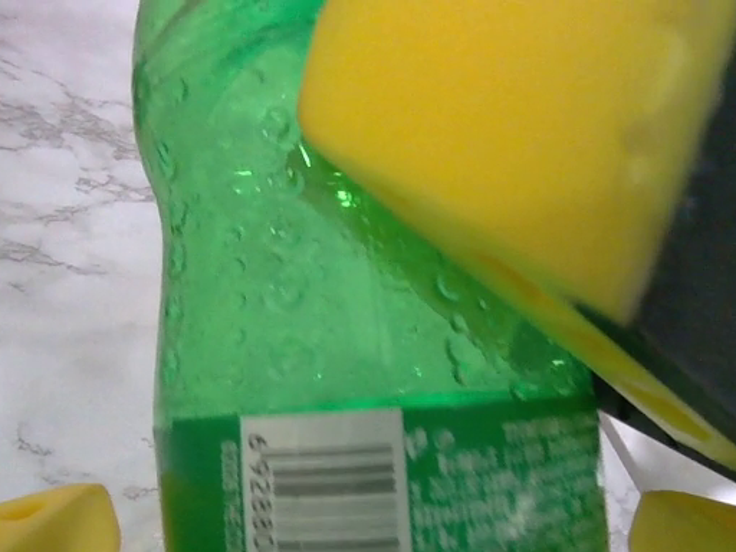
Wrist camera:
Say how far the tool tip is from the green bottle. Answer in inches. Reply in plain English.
1.6 in.
